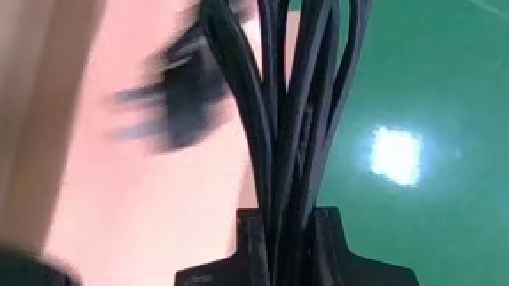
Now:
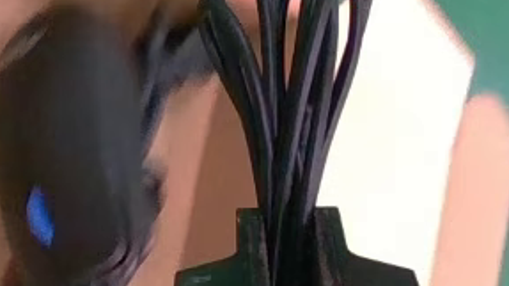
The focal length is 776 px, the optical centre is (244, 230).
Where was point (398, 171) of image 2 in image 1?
hidden
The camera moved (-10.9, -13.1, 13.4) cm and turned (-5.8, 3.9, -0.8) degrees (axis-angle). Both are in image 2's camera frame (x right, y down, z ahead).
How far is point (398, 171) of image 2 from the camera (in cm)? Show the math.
Match in image 1: hidden, so can't triangulate
Depth ≈ 35.4 cm
